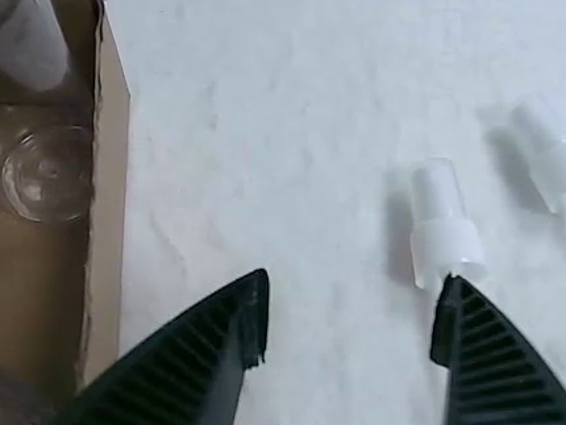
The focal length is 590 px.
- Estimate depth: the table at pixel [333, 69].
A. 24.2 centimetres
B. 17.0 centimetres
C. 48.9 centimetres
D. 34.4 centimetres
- A
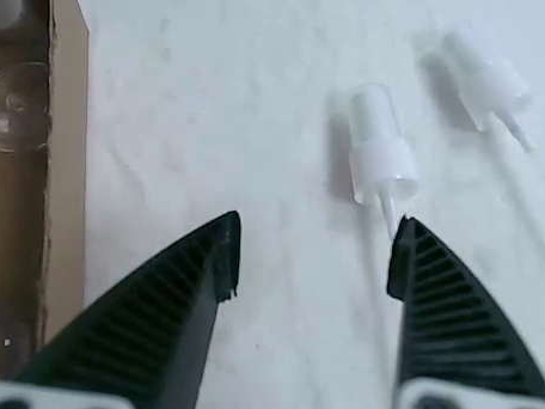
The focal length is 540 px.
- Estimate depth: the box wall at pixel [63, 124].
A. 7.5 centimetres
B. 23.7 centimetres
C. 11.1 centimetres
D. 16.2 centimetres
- D
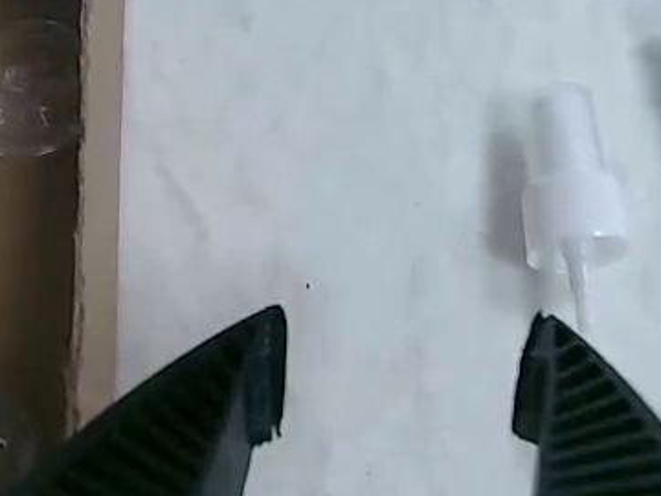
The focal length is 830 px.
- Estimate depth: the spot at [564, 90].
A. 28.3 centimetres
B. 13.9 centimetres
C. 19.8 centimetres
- C
